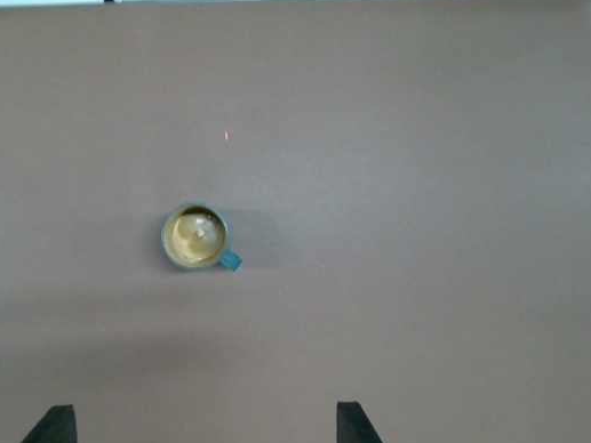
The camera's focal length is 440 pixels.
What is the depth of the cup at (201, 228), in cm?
60.7
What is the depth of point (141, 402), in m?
0.631
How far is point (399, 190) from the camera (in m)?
0.629
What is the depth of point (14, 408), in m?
0.628
